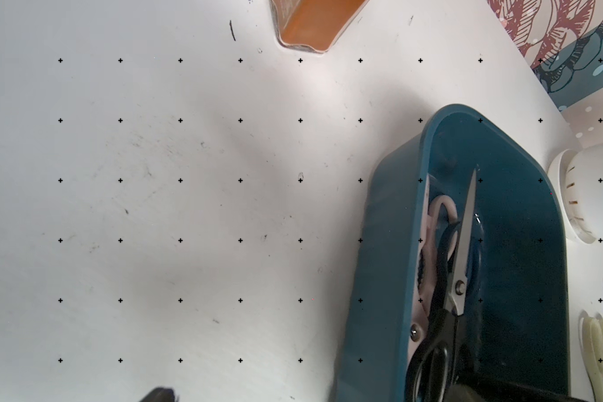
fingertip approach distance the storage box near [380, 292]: 7.3 centimeters
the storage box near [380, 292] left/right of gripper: right
